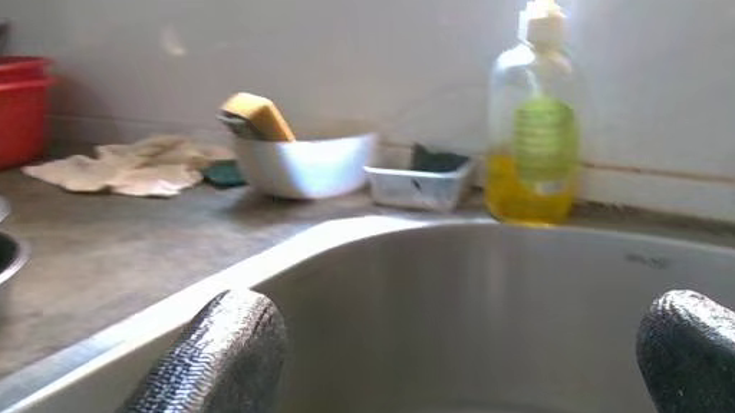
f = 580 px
Q: Relative to the bowl near (319, 168), is the soap bottle on the left or the right in the image?
A: right
Q: Against the soap bottle, is the bowl near (319, 168) down or up in the picture?
A: down
